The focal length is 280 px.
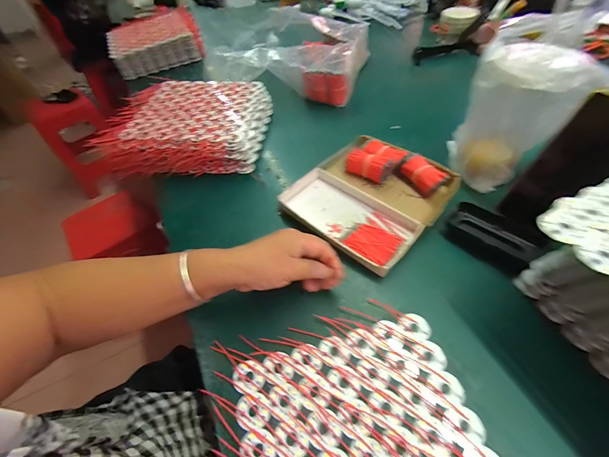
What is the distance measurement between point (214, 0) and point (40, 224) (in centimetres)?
193.3

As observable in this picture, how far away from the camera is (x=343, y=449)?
249 millimetres

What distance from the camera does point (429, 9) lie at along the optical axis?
0.828 m

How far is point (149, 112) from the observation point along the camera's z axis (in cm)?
53.0

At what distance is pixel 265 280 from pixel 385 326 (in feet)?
0.471

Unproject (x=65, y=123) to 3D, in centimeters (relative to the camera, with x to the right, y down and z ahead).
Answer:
(-111.9, -49.4, 131.1)

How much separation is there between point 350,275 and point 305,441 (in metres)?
0.175

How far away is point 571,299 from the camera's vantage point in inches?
10.75

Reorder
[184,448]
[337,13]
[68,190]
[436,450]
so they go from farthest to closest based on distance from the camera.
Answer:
[68,190], [337,13], [184,448], [436,450]

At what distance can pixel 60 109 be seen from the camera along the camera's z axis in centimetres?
125.8

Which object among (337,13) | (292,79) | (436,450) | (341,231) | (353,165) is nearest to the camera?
(436,450)

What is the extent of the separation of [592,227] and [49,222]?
2.661 meters

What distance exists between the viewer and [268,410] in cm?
27.2

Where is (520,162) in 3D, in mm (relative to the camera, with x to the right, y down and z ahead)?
(295, -90, 382)

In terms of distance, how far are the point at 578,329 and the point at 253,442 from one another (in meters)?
0.333

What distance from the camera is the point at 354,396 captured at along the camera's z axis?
0.897ft

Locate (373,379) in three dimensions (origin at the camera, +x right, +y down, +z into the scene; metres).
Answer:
(0.069, 0.151, 0.281)

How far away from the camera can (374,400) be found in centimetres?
27.0

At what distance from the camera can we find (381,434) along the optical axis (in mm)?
253

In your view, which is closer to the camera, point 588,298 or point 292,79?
point 588,298

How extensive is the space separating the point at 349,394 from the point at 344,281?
0.120 m

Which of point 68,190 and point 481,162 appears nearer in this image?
point 481,162

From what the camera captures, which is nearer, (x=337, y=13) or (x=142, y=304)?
(x=142, y=304)
